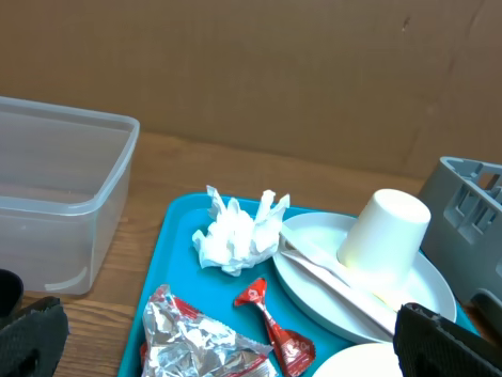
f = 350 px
Of the white tissue and the red packet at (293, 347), the object with the larger distance to the gripper's fingertips is the white tissue.
Given the teal tray at (205, 287) and the silver foil wrapper, the object closer to the gripper's fingertips is the silver foil wrapper.
